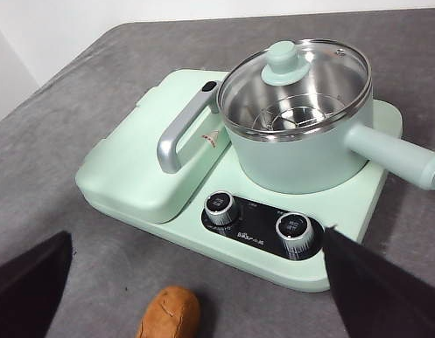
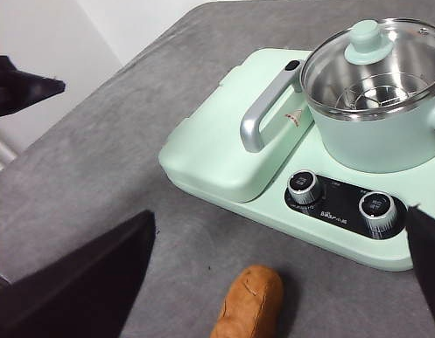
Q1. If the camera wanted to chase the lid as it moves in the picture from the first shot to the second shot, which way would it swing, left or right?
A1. right

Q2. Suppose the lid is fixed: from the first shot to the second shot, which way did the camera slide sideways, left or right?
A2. left

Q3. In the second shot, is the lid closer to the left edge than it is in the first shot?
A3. no

